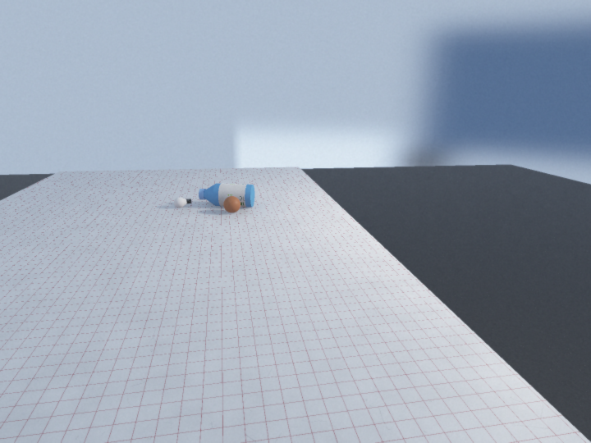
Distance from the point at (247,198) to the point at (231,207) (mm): 59 mm
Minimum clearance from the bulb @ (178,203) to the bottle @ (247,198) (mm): 20 mm
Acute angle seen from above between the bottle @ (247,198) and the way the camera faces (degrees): 85 deg
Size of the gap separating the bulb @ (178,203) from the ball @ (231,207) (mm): 104 mm
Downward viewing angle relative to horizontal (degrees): 18 deg
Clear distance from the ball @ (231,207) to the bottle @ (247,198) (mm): 9 mm
